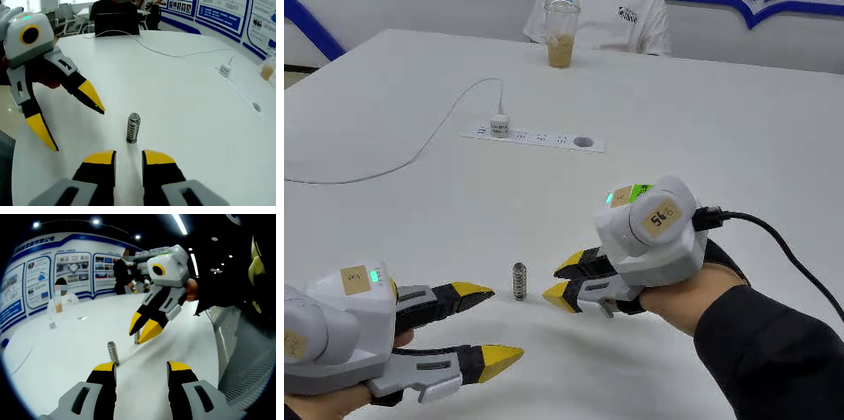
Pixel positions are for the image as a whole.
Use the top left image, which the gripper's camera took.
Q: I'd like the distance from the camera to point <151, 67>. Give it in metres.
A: ~0.36 m
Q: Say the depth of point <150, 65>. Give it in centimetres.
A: ~37 cm
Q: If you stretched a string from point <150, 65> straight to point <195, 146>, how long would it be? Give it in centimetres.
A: ~26 cm
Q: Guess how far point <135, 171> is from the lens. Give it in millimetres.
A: ~159 mm
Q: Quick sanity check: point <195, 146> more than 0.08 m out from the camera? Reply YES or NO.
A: YES
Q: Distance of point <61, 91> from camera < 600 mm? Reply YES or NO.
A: YES
